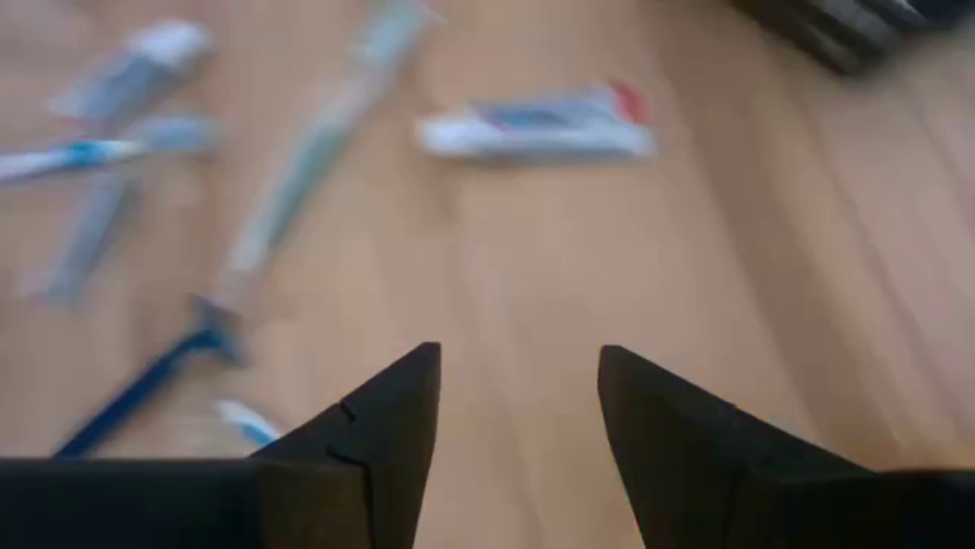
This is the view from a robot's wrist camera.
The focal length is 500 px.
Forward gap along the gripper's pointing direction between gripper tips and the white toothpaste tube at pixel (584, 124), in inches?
5.5

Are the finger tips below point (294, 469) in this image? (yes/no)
No.

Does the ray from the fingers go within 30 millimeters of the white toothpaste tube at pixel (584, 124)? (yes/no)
No.

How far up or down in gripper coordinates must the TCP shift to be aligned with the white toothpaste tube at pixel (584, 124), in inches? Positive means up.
1.6

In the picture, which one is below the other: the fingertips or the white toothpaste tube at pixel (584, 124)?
The fingertips.

